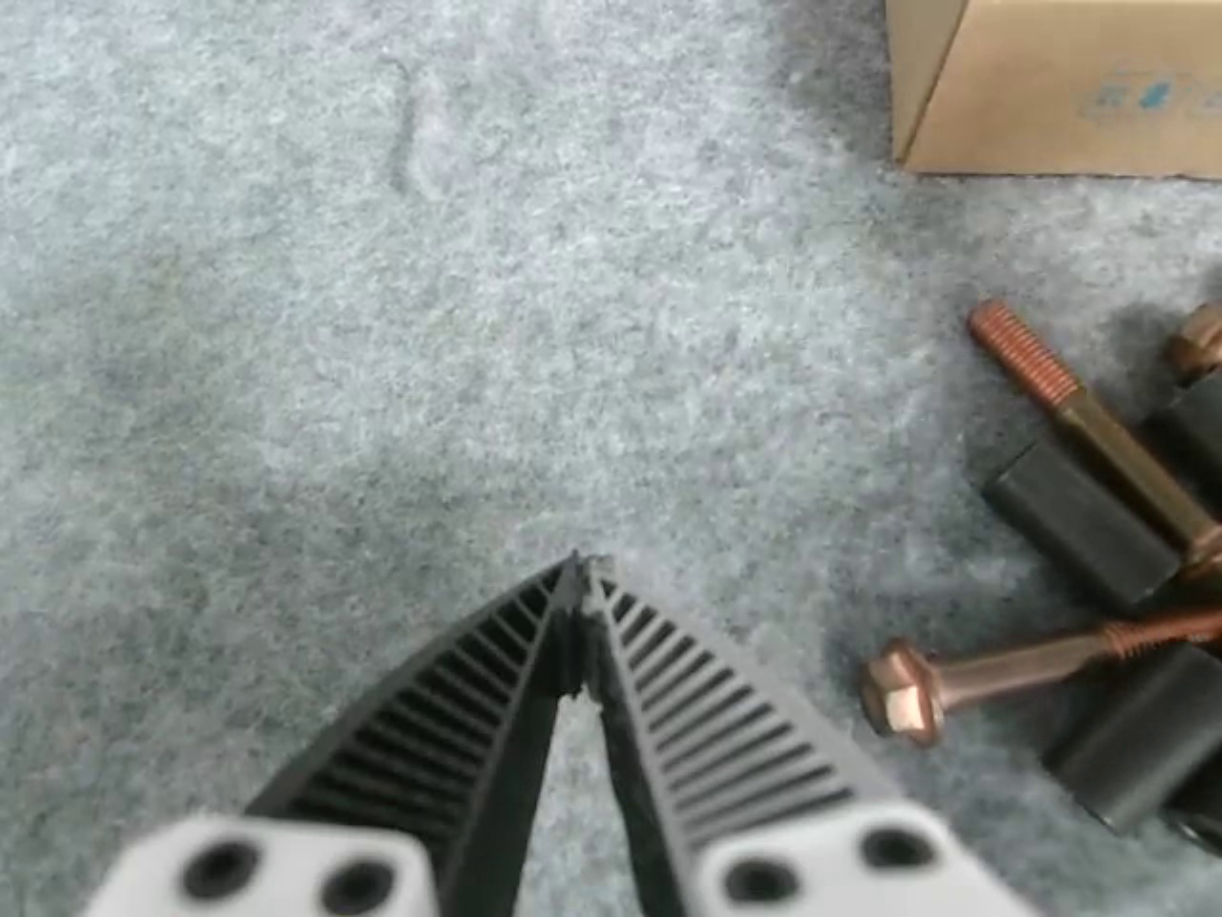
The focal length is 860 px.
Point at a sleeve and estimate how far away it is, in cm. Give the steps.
Pixel: (1079, 526)
Edges: (1054, 559), (1110, 496)
Span in pixels = sqrt((1110 - 1054)**2 + (559 - 496)**2) = 84 px
Actual span ~ 1.6 cm
Depth = focal length * actual span / span in pixels = 860 * 1.6 / 84 = 16.4 cm
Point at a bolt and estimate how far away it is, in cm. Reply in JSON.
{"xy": [995, 675], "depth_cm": 16.2}
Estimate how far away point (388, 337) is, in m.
0.205
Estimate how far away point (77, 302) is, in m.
0.213
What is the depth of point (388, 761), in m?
0.090
